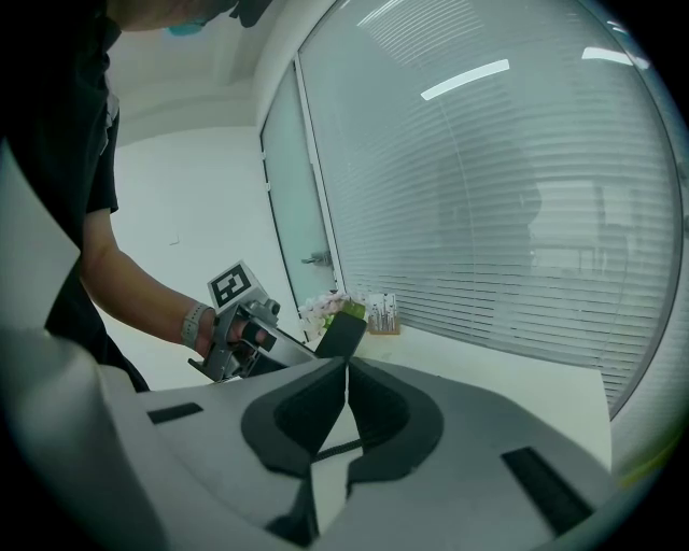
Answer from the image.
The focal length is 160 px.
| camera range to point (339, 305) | 442 mm. |
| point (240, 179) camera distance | 1242 mm. |
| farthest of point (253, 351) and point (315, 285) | Point (315, 285). |
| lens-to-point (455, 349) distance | 365 mm. |
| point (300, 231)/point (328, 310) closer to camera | Point (328, 310). |
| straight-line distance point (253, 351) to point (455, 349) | 467 mm. |
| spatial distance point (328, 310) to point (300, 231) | 732 mm. |
